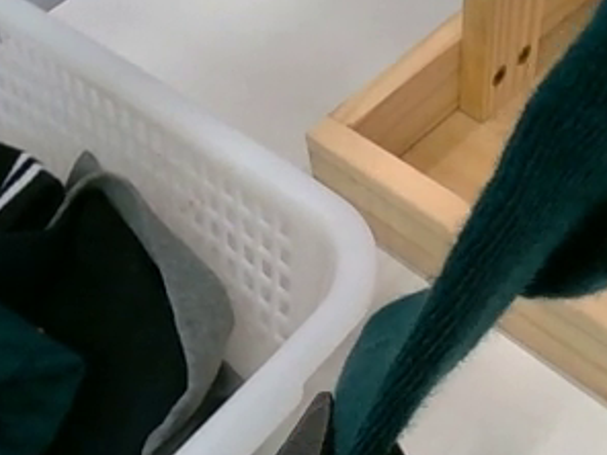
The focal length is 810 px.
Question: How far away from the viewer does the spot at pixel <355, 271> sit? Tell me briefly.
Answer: 25.9 cm.

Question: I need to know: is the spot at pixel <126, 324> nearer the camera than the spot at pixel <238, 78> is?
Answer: Yep

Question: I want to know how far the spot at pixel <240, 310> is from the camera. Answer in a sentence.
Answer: It's about 34.0 cm away.

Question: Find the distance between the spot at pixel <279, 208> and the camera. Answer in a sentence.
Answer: The camera is 28.9 cm from the spot at pixel <279, 208>.

